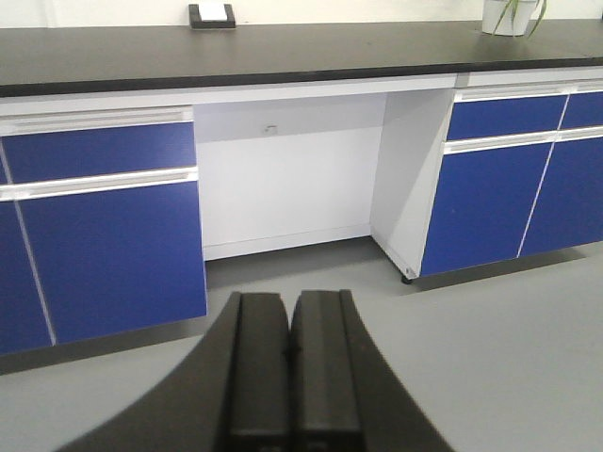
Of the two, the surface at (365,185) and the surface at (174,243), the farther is the surface at (365,185).
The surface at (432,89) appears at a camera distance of four feet.
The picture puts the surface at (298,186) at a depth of five feet.
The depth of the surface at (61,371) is four feet.
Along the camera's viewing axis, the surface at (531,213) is five feet out.
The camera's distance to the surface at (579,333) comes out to five feet.
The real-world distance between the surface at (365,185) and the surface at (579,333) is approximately three feet.
